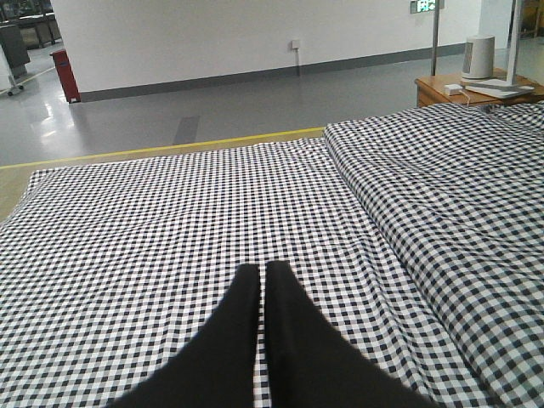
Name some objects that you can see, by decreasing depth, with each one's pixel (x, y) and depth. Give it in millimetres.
- brown wooden table: [430, 89], 1878 mm
- white cylindrical object: [479, 51], 1790 mm

